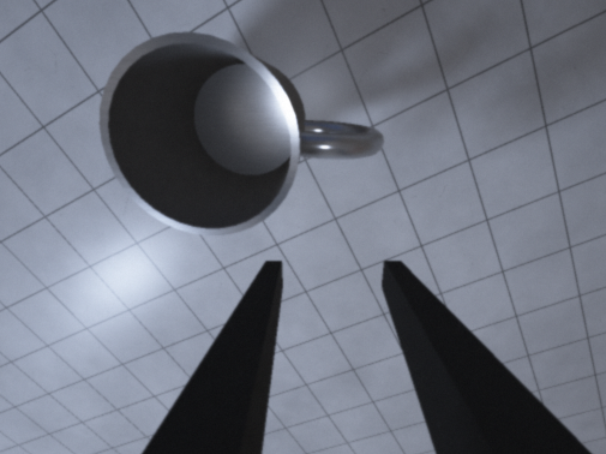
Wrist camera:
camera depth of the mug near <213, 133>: 0.174 meters
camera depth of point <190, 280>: 0.227 meters
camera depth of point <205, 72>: 0.147 meters
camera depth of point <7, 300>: 0.242 meters
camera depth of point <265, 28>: 0.152 meters
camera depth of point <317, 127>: 0.151 meters
